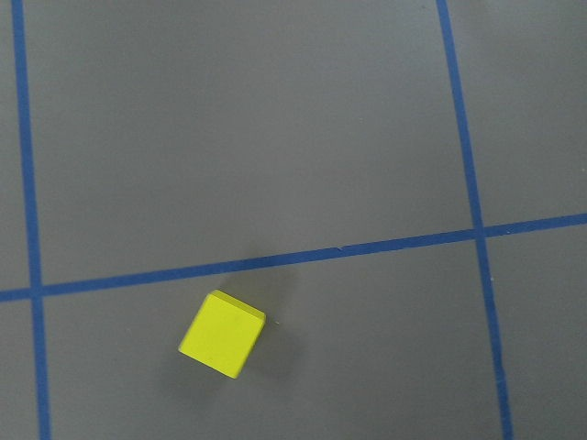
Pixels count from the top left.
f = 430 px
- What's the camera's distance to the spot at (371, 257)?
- It's about 37.6 centimetres away.
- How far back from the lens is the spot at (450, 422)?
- 37.3 centimetres.
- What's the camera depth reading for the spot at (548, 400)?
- It's 37.9 centimetres away.
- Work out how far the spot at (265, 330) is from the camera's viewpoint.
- 36.7 centimetres from the camera.
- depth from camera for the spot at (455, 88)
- The camera is 39.1 centimetres from the spot at (455, 88).
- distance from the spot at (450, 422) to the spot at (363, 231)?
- ~18.4 centimetres
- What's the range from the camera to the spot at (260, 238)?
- About 37.1 centimetres.
